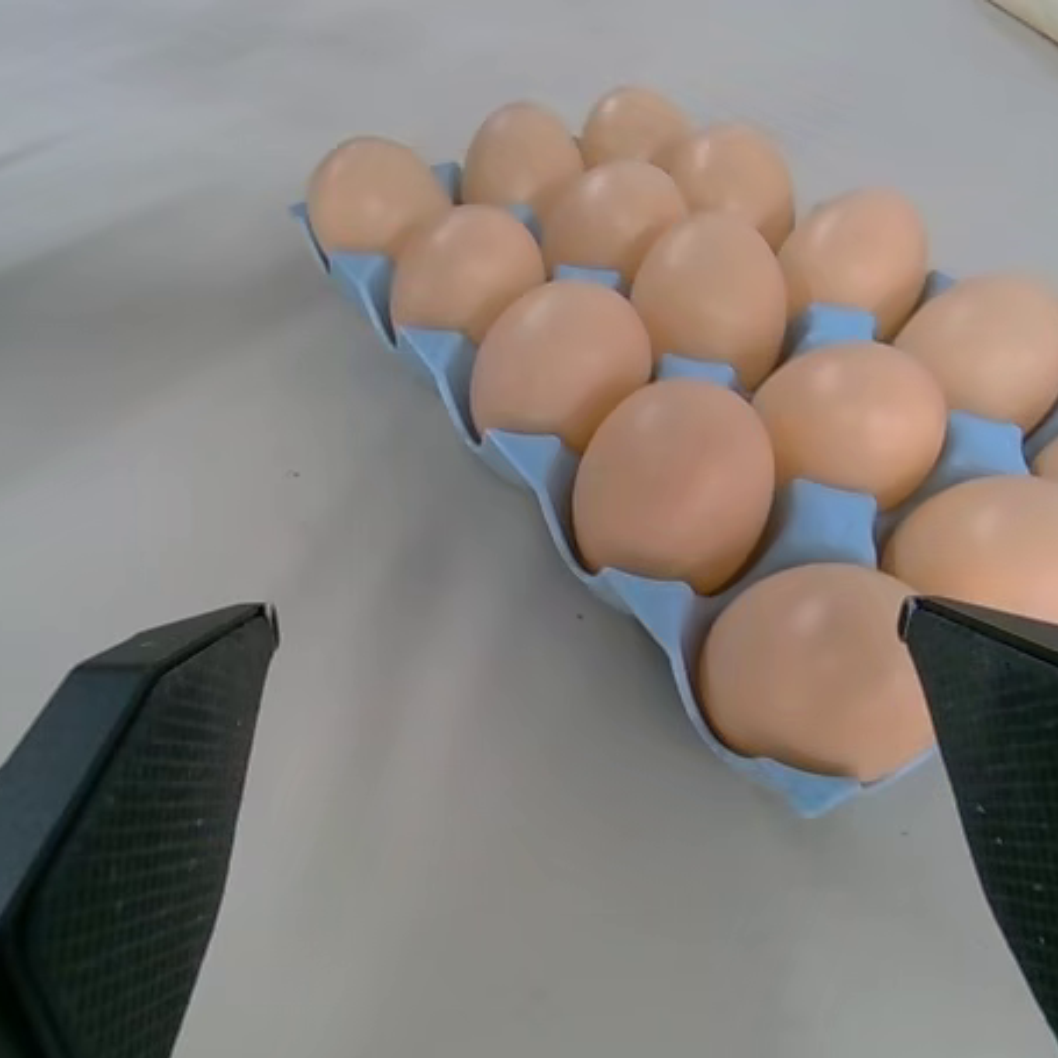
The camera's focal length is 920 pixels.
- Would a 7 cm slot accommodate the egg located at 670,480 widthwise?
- yes
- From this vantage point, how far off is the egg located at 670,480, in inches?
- 7.0 in
